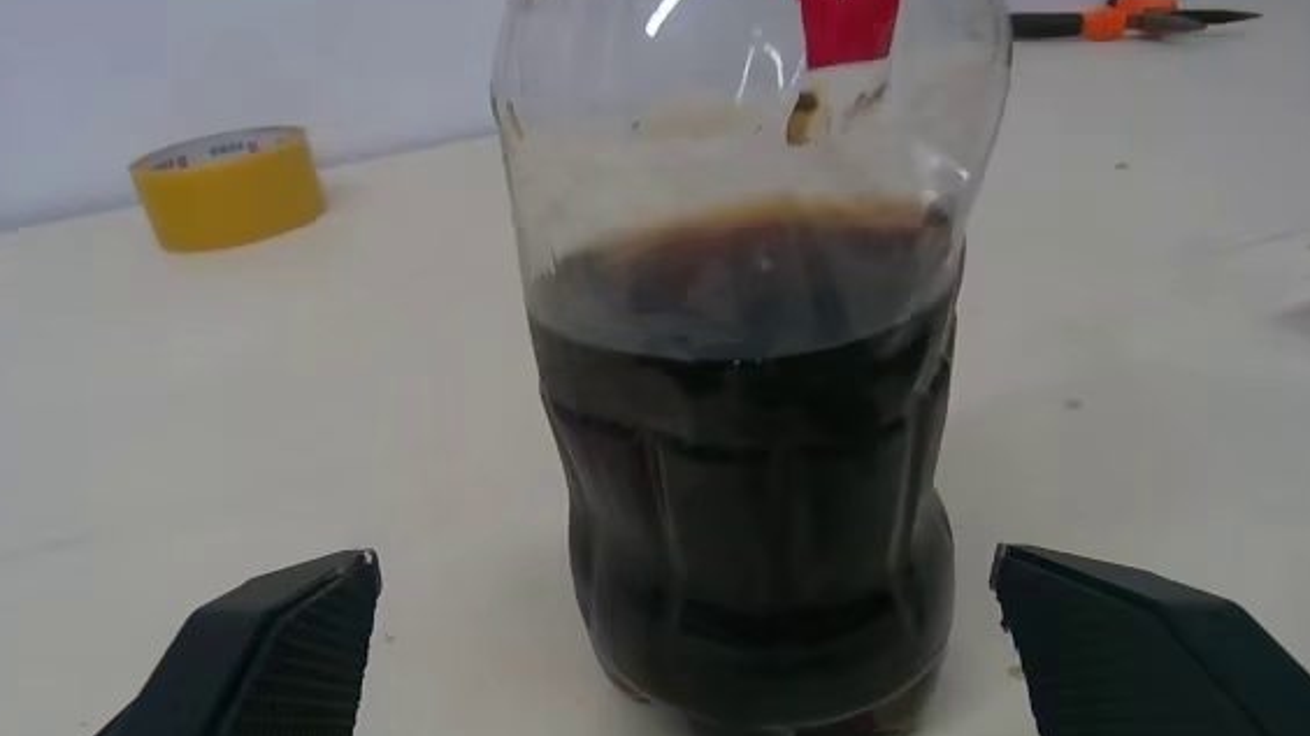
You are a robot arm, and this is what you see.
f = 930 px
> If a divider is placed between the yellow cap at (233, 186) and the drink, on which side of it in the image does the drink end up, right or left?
right
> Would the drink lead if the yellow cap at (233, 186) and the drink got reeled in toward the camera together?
yes
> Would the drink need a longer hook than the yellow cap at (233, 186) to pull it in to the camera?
no
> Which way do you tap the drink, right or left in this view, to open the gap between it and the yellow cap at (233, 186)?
right
